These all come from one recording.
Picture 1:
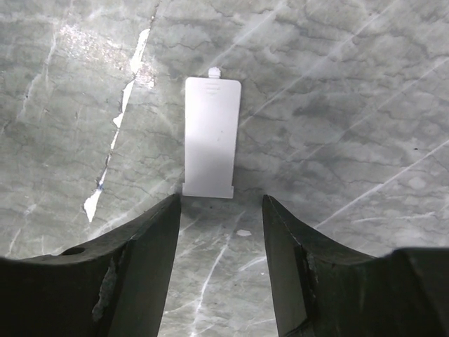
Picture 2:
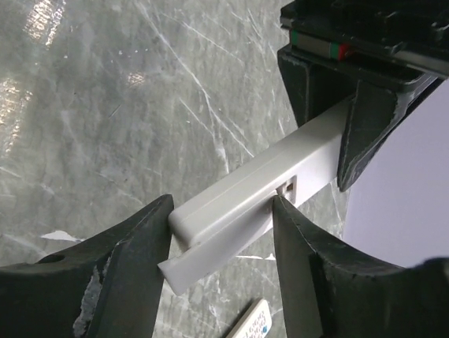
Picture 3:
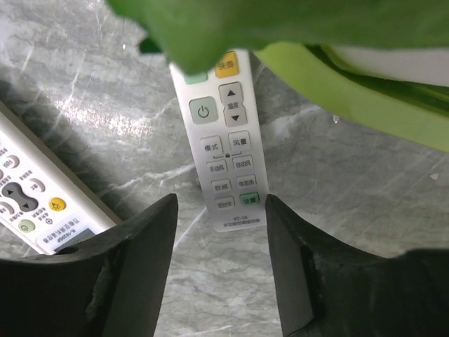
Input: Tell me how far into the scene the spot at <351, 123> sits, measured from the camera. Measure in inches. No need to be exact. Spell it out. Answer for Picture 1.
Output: five inches
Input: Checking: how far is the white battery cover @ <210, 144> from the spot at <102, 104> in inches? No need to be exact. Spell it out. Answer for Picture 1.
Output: two inches
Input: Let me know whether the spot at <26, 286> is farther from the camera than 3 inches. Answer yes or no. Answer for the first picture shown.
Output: no
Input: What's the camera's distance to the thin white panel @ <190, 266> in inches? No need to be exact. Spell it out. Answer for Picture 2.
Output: five inches
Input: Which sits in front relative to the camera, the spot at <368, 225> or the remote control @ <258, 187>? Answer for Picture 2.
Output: the remote control @ <258, 187>
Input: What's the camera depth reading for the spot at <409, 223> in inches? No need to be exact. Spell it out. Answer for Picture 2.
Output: twenty-five inches
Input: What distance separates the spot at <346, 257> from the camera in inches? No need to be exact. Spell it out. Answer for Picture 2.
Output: three inches
